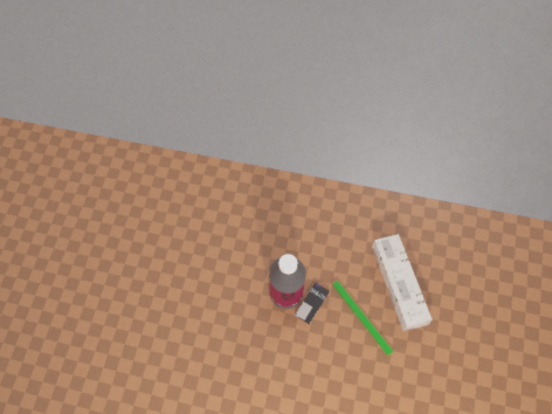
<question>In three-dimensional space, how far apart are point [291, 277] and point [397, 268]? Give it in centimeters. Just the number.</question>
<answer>23</answer>
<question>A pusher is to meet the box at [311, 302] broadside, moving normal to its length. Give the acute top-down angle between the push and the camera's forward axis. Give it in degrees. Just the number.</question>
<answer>58</answer>
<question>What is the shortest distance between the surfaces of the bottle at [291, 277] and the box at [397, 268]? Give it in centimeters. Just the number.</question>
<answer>15</answer>
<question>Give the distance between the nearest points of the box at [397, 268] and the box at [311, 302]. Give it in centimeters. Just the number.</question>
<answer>11</answer>
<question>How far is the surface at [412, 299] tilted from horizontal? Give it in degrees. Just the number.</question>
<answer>0</answer>
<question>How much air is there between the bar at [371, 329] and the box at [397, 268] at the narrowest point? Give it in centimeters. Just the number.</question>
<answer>4</answer>
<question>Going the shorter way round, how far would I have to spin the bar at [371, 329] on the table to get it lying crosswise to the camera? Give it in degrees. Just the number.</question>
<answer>55</answer>
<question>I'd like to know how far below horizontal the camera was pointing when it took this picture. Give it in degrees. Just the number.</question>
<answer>64</answer>
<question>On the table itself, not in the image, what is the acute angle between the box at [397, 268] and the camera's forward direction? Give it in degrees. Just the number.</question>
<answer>16</answer>
